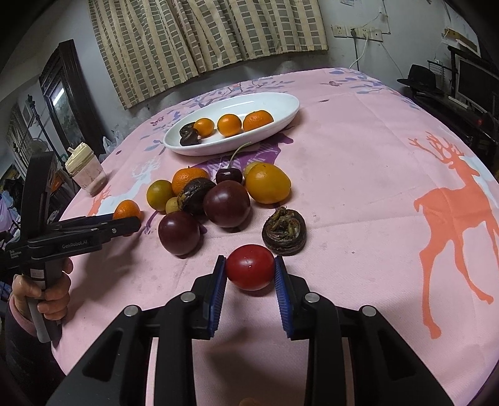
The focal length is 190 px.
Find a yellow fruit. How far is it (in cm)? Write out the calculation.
Position in the image: (267, 184)
Edge pixels: (251, 168), (283, 200)
Size in the image = √((283 − 251)² + (200 − 168)²) = 45 px
True size ≈ 4.1 cm
Distance from the camera = focal length × true size ÷ size in the image = 190 × 4.1 ÷ 45 = 17.3 cm
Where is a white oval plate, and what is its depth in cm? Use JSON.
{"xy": [283, 106], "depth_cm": 32.6}
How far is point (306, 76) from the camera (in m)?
0.531
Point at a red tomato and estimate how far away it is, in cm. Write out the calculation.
Position in the image: (250, 264)
Edge pixels: (249, 244), (249, 290)
Size in the image = 290 − 244 = 46 px
True size ≈ 2.9 cm
Distance from the camera = focal length × true size ÷ size in the image = 190 × 2.9 ÷ 46 = 12.0 cm
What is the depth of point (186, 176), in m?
0.196
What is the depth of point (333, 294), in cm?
10.7
